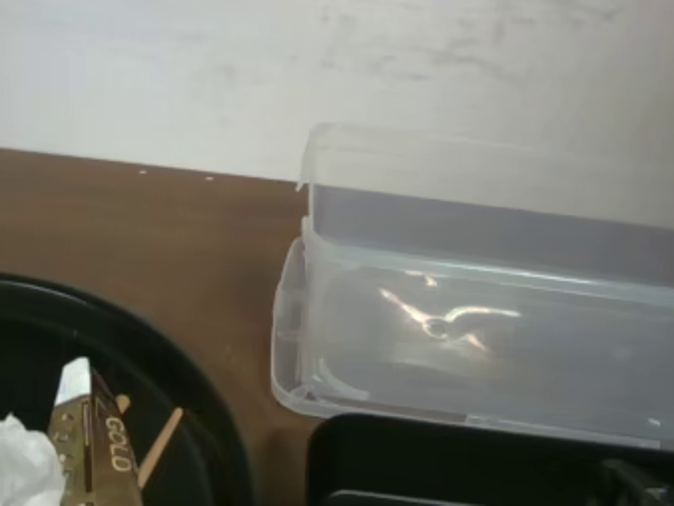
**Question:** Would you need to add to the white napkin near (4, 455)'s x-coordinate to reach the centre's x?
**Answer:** Yes.

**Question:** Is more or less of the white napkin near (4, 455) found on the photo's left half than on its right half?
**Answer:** More.

